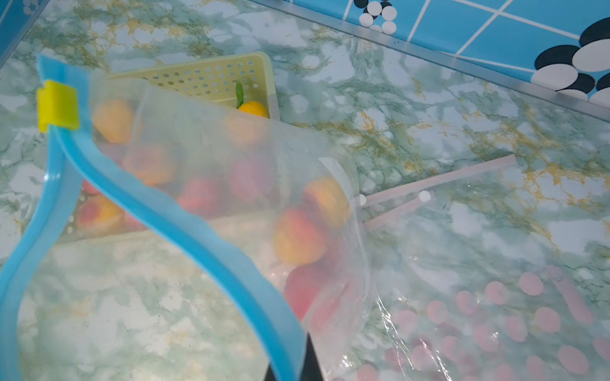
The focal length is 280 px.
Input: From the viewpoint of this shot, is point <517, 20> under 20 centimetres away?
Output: no
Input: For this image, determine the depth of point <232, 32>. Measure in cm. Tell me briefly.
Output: The camera is 48 centimetres from point <232, 32>.
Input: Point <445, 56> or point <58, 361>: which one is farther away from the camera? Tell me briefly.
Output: Point <445, 56> sits farther back.
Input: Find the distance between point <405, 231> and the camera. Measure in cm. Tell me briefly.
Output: Roughly 42 centimetres from the viewpoint.
